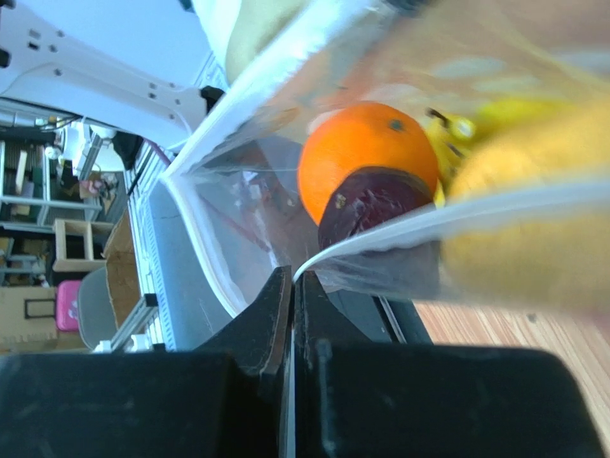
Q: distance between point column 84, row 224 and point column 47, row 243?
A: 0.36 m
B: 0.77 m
B
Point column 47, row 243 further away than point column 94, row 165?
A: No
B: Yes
B
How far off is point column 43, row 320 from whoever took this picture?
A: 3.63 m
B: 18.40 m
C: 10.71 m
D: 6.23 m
A
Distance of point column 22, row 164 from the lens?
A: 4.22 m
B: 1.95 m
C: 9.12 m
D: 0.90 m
A
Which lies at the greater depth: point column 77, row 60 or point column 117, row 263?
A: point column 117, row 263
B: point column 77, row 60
A
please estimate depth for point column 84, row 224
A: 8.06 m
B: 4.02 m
B
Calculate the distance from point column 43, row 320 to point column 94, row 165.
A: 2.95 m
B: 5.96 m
A
